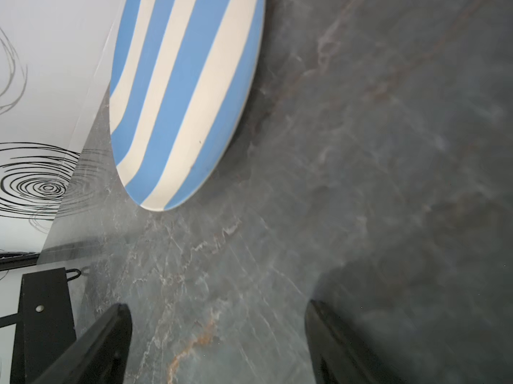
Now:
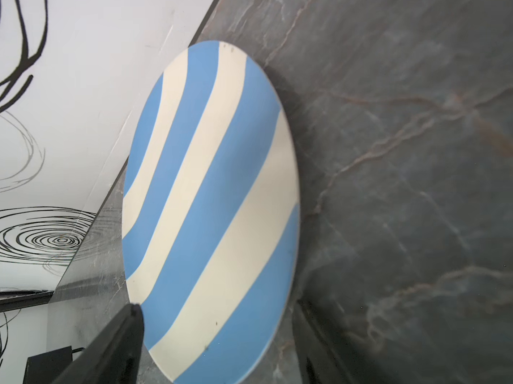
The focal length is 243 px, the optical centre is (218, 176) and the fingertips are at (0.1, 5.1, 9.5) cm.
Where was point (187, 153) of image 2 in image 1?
[169, 20]
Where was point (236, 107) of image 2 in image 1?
out of view
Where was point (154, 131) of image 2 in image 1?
[138, 19]
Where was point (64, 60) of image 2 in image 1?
out of view
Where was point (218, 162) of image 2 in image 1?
[198, 5]
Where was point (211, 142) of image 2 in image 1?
out of view
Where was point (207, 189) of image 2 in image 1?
[189, 36]
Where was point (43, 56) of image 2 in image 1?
out of view
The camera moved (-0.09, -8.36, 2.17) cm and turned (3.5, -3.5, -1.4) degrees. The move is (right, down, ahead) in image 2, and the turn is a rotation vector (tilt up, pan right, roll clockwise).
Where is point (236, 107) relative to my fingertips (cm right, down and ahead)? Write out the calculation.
In image 1: out of view, so can't triangulate
Depth by eye: about 12.8 cm
Right of the camera: about 0.9 cm
Down from the camera: about -3.4 cm
From the fingertips = (right, down, depth) - fingertips = (0.9, -3.4, 12.8) - (0.1, 5.1, 9.5) = (0.8, -8.5, 3.3) cm
Between the fingers? no
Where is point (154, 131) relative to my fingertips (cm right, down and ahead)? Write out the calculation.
In image 1: (138, 19)
Lens distortion: small, but non-square pixels can throw off triangulation
Depth by eye: about 20.8 cm
Right of the camera: about -5.4 cm
Down from the camera: about -3.7 cm
From the fingertips = (right, down, depth) - fingertips = (-5.4, -3.7, 20.8) - (0.1, 5.1, 9.5) = (-5.5, -8.8, 11.3) cm
Between the fingers? no
